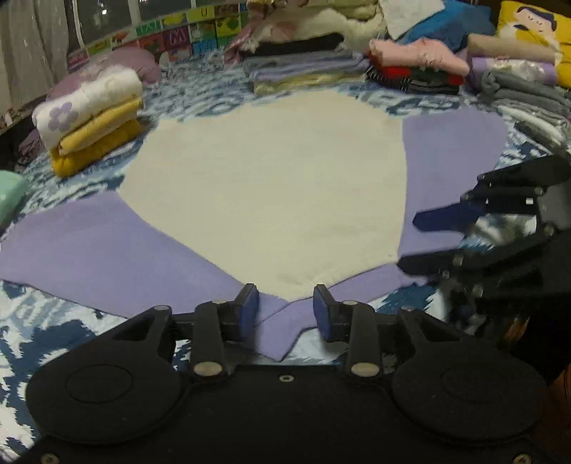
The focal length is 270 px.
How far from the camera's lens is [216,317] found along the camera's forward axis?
0.09 m

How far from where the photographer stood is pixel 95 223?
0.716 feet

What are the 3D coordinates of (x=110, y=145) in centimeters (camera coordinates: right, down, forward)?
(-31.6, -15.1, 38.2)

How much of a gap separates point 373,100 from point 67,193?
0.55 meters

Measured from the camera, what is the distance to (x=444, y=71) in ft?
1.39

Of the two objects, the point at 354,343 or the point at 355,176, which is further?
the point at 355,176

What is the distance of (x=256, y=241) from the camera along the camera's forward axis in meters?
0.19

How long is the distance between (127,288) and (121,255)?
4.0cm

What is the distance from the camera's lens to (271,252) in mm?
177

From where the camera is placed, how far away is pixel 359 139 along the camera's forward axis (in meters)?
0.30

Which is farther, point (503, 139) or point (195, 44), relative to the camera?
point (195, 44)

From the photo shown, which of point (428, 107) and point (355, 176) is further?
point (428, 107)

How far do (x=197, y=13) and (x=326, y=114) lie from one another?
1.64 m

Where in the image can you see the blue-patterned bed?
(64, 328)

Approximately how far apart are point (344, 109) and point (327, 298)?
0.36 metres

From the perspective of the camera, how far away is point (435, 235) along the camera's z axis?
0.576 ft

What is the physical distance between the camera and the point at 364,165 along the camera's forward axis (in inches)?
9.80

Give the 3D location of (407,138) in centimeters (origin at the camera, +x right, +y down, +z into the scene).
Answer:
(15.5, -11.8, 30.3)
